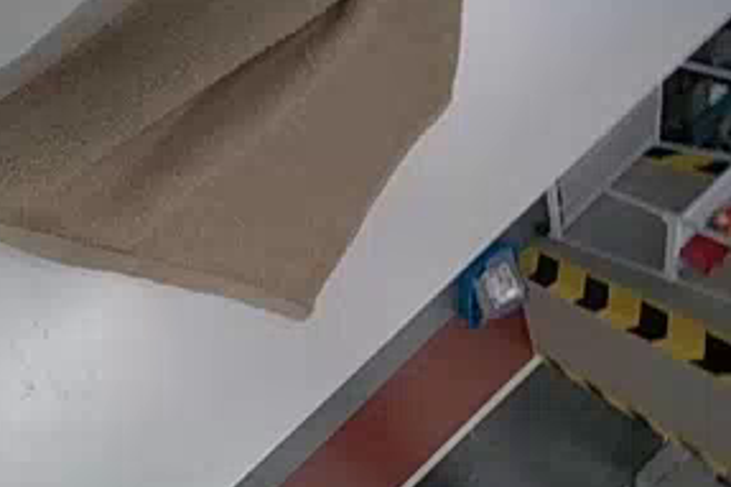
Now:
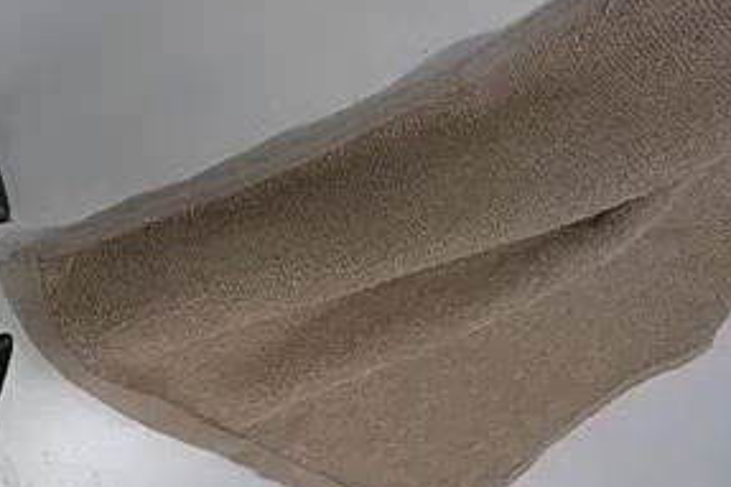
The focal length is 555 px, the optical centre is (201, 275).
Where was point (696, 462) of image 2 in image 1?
[474, 195]
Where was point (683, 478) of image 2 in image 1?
[469, 209]
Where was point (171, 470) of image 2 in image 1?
[89, 297]
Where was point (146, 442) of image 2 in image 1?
[62, 278]
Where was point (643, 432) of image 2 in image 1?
[432, 181]
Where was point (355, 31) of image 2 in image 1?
out of view
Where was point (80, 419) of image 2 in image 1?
[3, 272]
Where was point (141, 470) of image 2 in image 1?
[65, 303]
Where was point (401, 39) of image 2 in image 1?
out of view
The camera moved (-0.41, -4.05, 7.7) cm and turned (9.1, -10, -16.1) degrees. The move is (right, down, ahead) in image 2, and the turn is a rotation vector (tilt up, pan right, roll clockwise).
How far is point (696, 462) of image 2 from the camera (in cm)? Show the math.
In image 1: (474, 195)
Lens distortion: small
Without the rotation = (474, 195) rotated by (-9.1, 10, 16.1) degrees = (607, 381)
Shift in x = 607 - 696 = -89 px
Pixels from centre = 607 - 201 = 406 px
Depth = (focal length * move right - pixels from centre * move ahead) / shift = (555 * (-0.41) - 406 * 7.7) / (-89) = (-227.55 - 3126.2) / (-89) = -3353.75 / (-89) = 37.7 cm
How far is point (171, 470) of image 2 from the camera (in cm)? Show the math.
In image 1: (89, 297)
Lens distortion: small
Without the rotation = (89, 297) rotated by (-9.1, 10, 16.1) degrees = (171, 366)
Shift in y = 366 - 470 = -104 px
Pixels from centre = 366 - 275 = 91 px
Depth = (focal length * move down - pixels from centre * move ahead) / shift = (555 * (-4.05) - 91 * 7.7) / (-104) = (-2247.75 - 700.7) / (-104) = -2948.45 / (-104) = 28.4 cm
